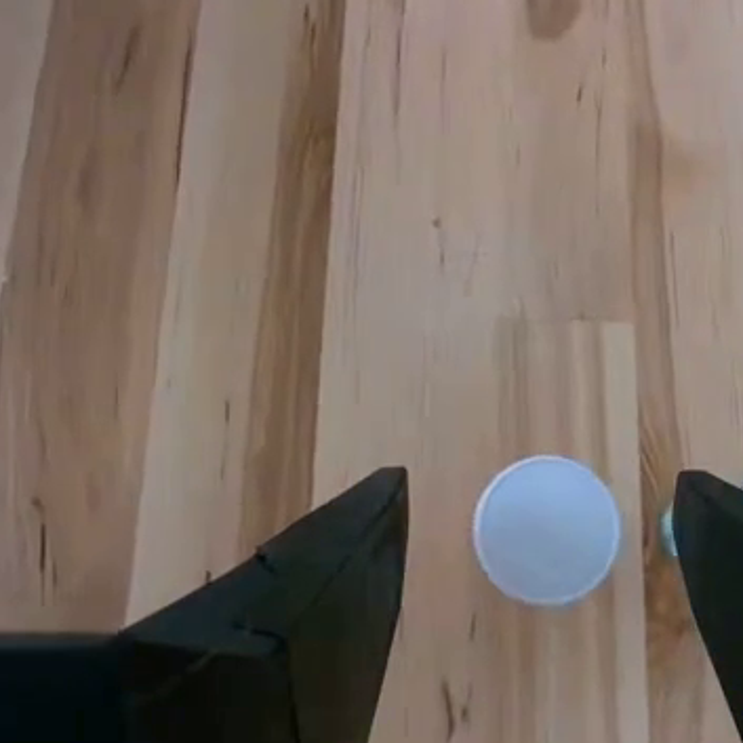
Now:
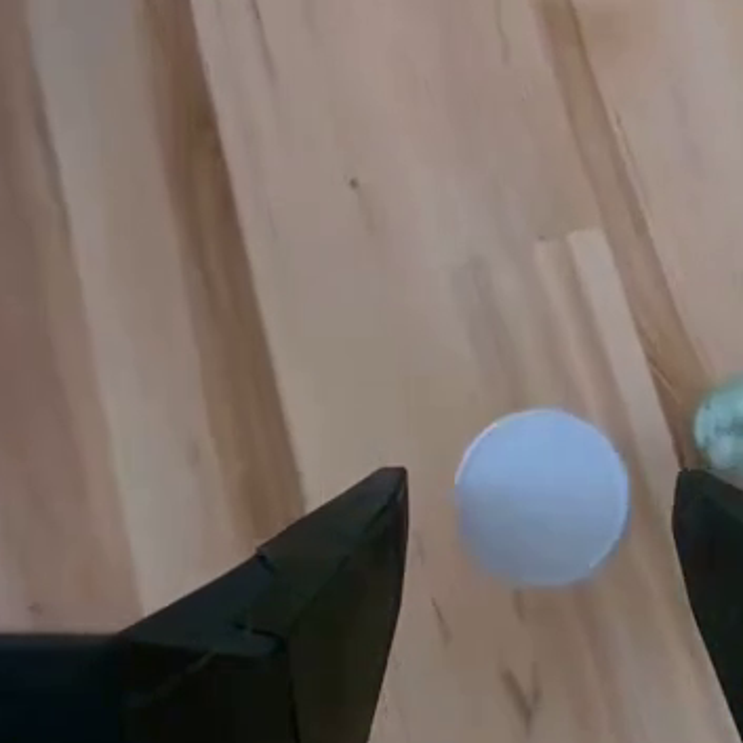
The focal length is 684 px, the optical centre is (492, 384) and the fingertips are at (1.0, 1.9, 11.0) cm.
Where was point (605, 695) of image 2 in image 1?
[521, 721]
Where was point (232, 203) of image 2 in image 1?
[328, 206]
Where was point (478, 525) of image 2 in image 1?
[490, 543]
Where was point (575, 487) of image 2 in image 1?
[578, 522]
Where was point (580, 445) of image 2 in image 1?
[587, 491]
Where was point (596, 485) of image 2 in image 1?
[596, 524]
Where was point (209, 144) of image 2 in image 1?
[323, 151]
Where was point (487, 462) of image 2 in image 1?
[513, 493]
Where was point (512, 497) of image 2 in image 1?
[526, 526]
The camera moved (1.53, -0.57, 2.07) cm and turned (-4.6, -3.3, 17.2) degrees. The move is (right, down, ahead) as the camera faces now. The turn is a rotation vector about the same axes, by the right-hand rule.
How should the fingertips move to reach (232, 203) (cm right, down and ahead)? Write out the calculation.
In image 1: (328, 206)
Lens distortion: small
Corrected for the turn = (328, 206) rotated by (4.6, 3.3, -17.2) degrees = (312, 201)
Shift in x = 312 − 232 = 80 px
Pixels from centre = 312 − 492 = -180 px
Depth = (focal length × move right − pixels from centre × move ahead) / shift = (684 × 1.53 − (-180) × 2.07) / 80 = (1046.52 − (-372.6)) / 80 = 1419.12 / 80 = 17.7 cm
Right of the camera = (x − centre x) × depth / focal length = (232 − 492) × 17.7 / 684 = -6.7 cm
Down from the camera = (y − centre y) × depth / focal length = (203 − 384) × 17.7 / 684 = -4.7 cm
Offset = (right, down, depth) − fingertips = (-6.7, -4.7, 17.7) − (1.0, 1.9, 11.0) = (-7.7, -6.6, 6.7) cm
Would closing now pinch that exact spot? no
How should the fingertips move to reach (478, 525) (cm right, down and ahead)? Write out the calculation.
In image 1: (490, 543)
Lens distortion: small
Corrected for the turn = (490, 543) rotated by (4.6, 3.3, -17.2) degrees = (567, 475)
Shift in x = 567 − 478 = 89 px
Pixels from centre = 567 − 492 = 75 px
Depth = (focal length × move right − pixels from centre × move ahead) / shift = (684 × 1.53 − 75 × 2.07) / 89 = (1046.52 − 155.25) / 89 = 891.27 / 89 = 10.0 cm
Right of the camera = (x − centre x) × depth / focal length = (478 − 492) × 10.0 / 684 = -0.2 cm
Down from the camera = (y − centre y) × depth / focal length = (525 − 384) × 10.0 / 684 = 2.1 cm
Offset = (right, down, depth) − fingertips = (-0.2, 2.1, 10.0) − (1.0, 1.9, 11.0) = (-1.2, 0.2, -1.0) cm
Would closing now pinch that exact spot? yes
